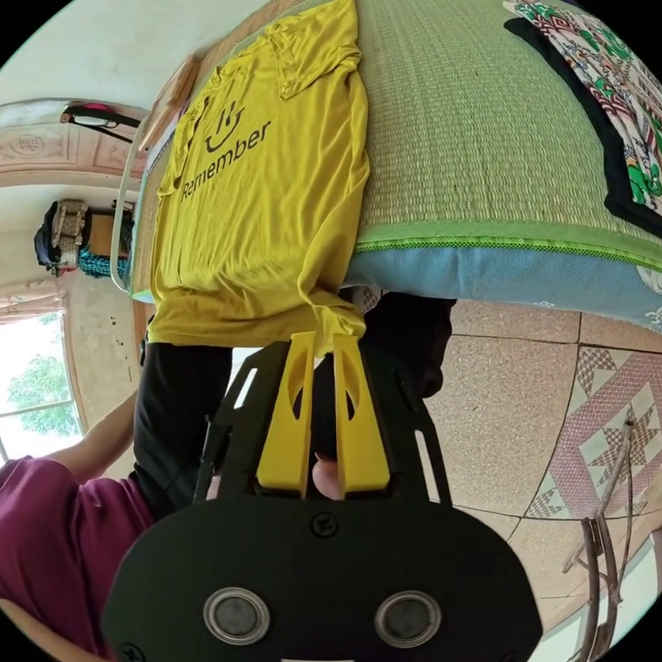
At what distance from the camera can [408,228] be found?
0.201m

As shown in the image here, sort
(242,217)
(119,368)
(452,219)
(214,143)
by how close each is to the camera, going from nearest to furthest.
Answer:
(452,219) < (242,217) < (214,143) < (119,368)

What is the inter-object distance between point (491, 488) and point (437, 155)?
40.47 inches

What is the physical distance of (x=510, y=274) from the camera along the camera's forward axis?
0.180m

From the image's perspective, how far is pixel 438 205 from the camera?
185mm

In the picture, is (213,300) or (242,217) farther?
(213,300)

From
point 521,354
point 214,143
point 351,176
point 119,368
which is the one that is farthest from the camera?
point 119,368

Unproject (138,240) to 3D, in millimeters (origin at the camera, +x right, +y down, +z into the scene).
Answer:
(-839, -410, 783)

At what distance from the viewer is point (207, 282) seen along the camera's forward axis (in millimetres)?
404

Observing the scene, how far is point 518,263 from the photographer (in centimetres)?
16.6

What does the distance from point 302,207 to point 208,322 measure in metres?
0.337

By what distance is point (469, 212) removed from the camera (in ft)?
0.558

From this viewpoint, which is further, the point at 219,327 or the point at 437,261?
the point at 219,327

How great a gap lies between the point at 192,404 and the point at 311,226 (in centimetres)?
41.1

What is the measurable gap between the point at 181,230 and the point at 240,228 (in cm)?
28.8

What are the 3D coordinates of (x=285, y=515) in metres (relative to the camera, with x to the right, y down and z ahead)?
(-0.010, 0.043, 0.044)

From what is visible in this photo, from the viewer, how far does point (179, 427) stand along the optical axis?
0.384m

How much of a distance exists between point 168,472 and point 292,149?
0.560 m

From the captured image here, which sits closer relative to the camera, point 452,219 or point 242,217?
point 452,219

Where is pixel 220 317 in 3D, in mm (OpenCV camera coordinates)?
(-232, -29, 465)

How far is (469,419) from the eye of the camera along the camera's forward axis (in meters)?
0.713

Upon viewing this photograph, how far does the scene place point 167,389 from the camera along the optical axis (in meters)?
0.409

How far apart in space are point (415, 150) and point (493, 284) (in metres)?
0.154
